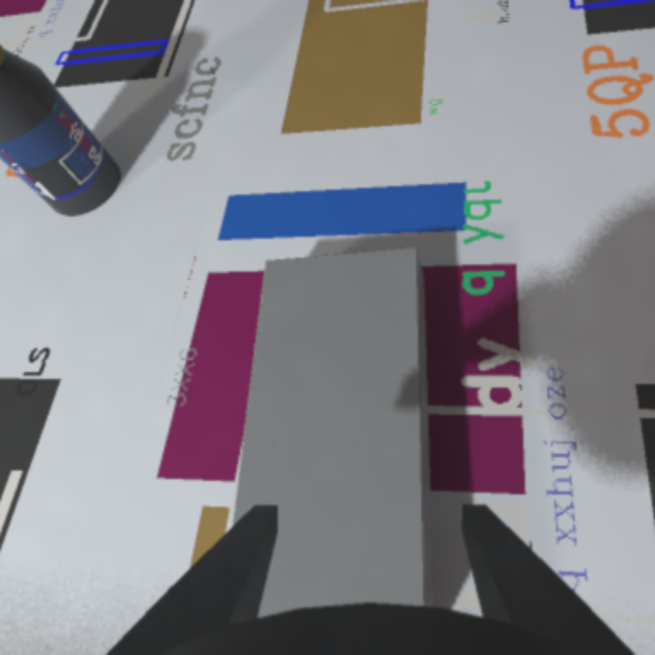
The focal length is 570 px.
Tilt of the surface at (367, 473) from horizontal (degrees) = 0
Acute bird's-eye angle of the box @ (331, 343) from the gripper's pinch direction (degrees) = 89
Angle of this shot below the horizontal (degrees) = 59
